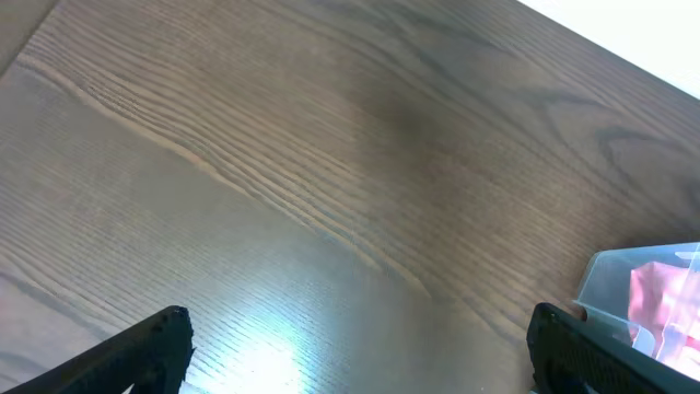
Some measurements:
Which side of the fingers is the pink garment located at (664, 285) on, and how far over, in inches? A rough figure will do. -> right by 11 in
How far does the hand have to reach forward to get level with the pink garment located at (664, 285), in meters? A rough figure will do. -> around 0.18 m
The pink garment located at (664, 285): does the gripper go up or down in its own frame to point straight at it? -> down
